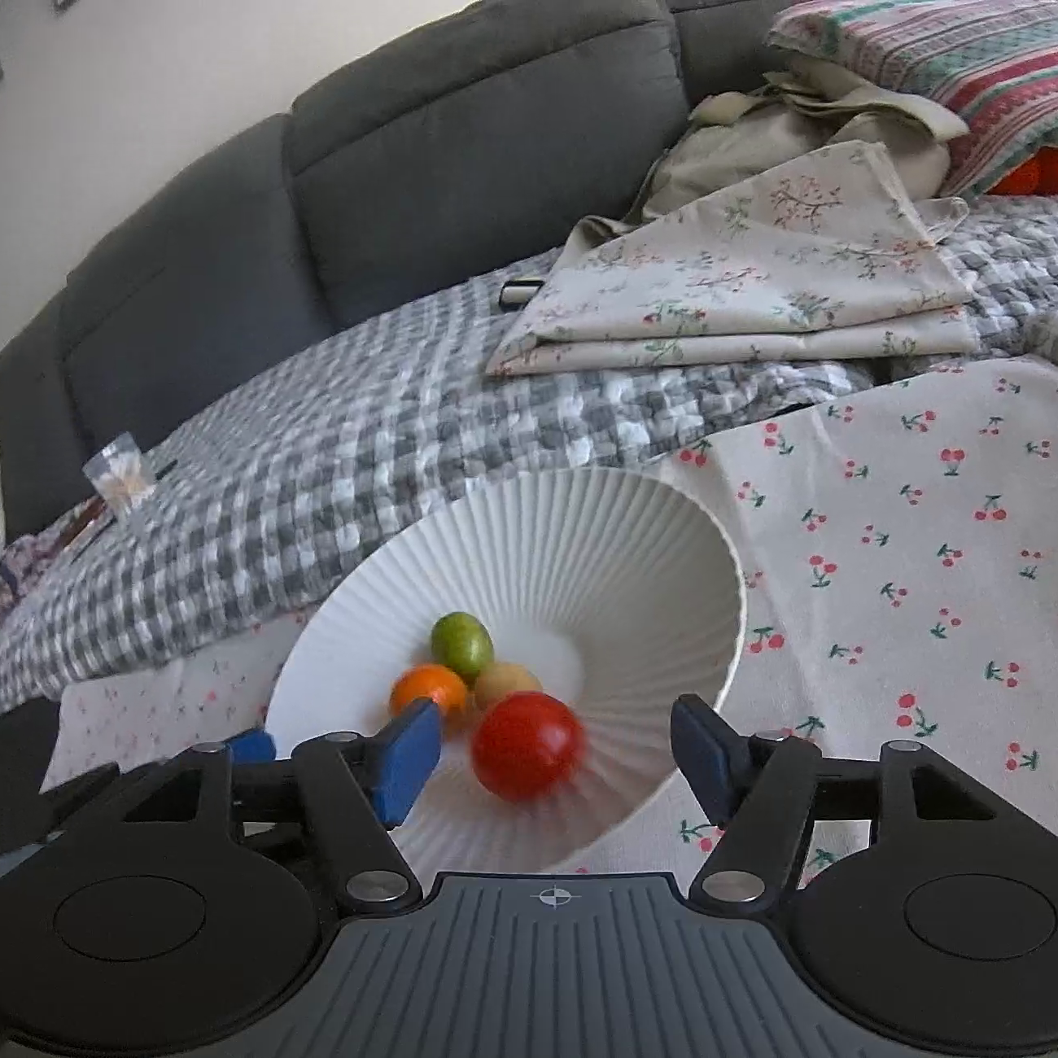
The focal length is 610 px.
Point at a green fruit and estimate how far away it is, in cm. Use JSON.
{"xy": [458, 640], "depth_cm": 26.4}
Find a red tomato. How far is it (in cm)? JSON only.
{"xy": [526, 747], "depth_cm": 19.8}
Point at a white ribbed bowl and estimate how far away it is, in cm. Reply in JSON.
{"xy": [598, 578], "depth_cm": 27.3}
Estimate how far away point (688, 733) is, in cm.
10.7
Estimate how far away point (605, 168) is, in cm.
63.7
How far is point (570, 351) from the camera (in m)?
0.356
